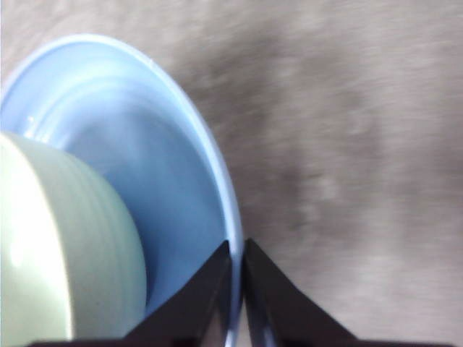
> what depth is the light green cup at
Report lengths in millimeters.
101 mm
